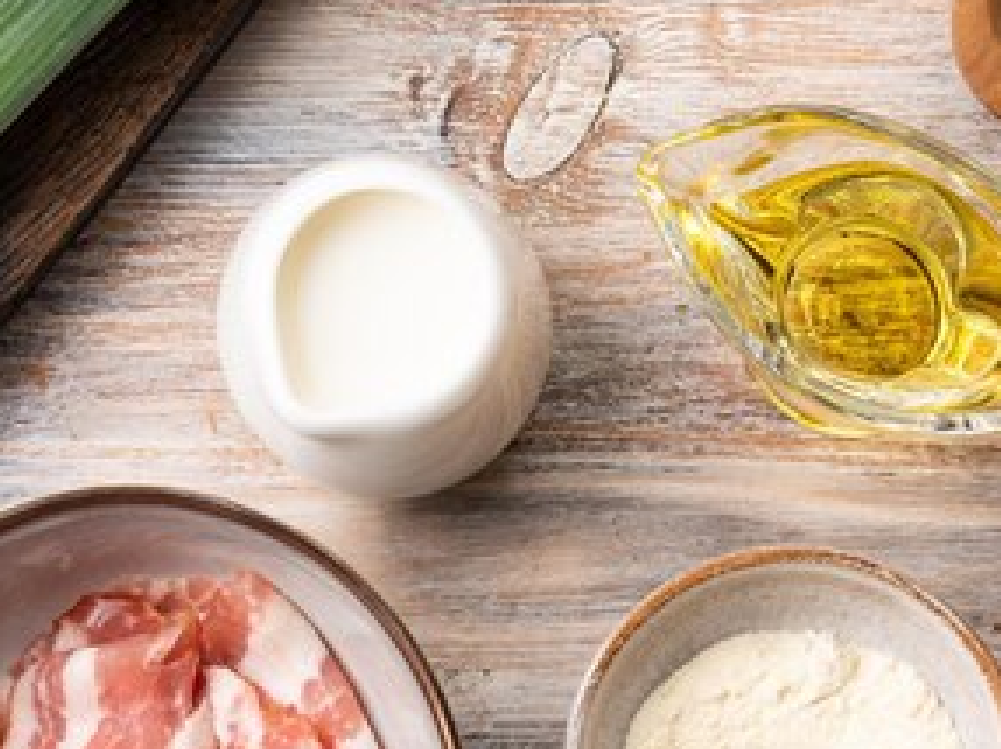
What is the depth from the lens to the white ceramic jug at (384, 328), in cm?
65.6
